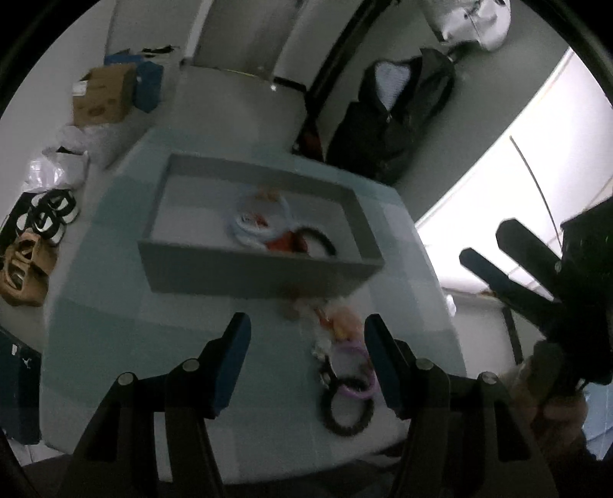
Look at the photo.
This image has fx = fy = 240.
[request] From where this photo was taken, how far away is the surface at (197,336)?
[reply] ~149 millimetres
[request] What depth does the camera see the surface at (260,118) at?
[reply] ~1267 millimetres
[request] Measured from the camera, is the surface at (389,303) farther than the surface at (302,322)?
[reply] yes
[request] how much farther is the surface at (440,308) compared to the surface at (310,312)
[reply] ~87 millimetres
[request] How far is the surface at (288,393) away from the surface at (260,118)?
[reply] ~1511 millimetres
